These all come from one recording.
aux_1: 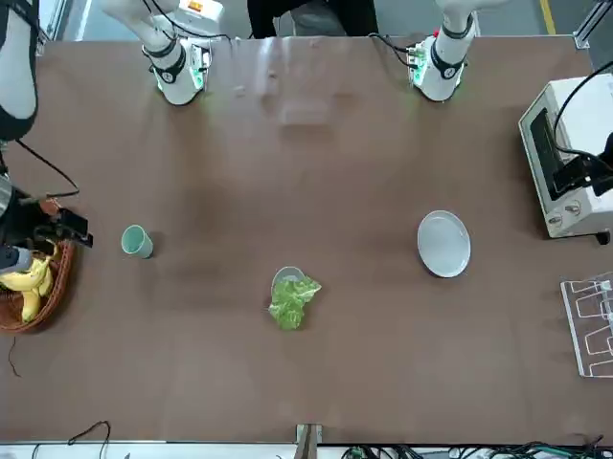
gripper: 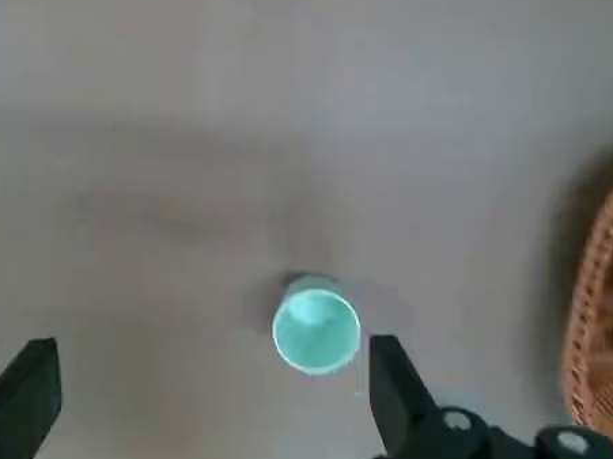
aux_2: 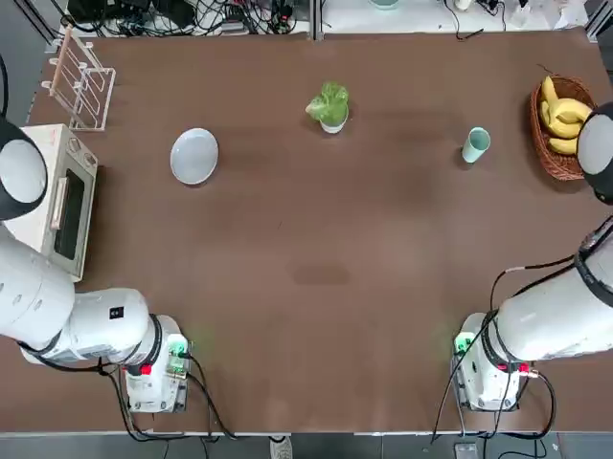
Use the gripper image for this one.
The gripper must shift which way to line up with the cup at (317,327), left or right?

Right!

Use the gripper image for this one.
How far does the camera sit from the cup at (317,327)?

53.7 centimeters.

